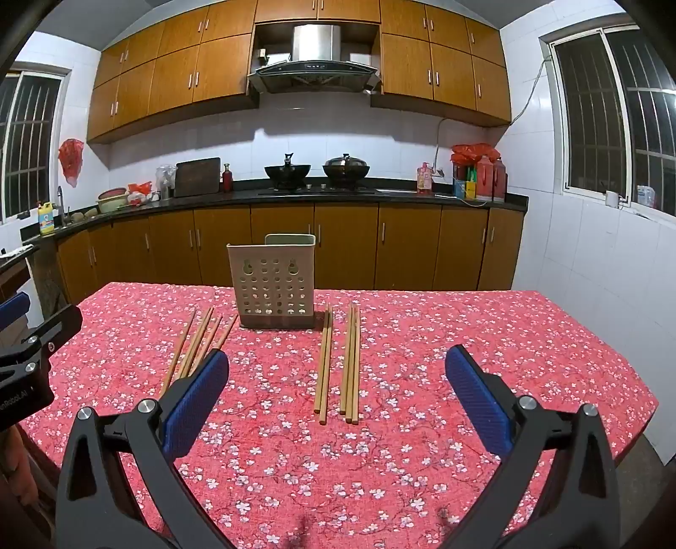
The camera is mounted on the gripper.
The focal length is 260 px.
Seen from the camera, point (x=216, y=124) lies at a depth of 1.720m.
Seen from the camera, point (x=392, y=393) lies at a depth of 0.290m.
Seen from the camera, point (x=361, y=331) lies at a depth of 0.423m.
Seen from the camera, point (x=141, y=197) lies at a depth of 1.702m.
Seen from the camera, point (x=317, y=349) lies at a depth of 0.375m.
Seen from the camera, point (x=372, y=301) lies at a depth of 0.527m.
